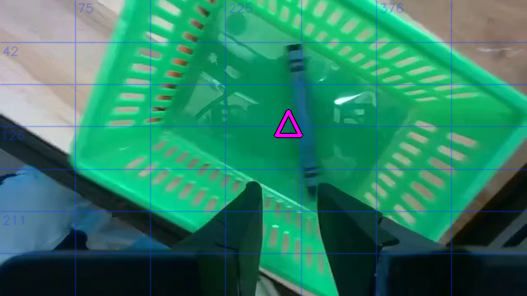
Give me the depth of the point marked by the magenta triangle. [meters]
0.161 m
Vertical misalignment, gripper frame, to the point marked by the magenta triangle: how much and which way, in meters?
up: 0.013 m
